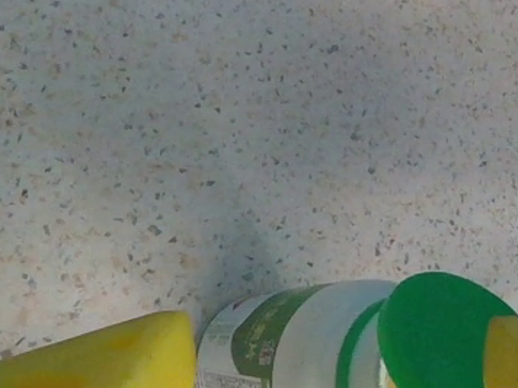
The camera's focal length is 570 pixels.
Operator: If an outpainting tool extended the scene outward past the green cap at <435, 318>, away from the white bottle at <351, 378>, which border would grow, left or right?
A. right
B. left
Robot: A.
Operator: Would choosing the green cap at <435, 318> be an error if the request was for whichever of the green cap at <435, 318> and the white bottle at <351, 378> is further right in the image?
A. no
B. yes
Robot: A.
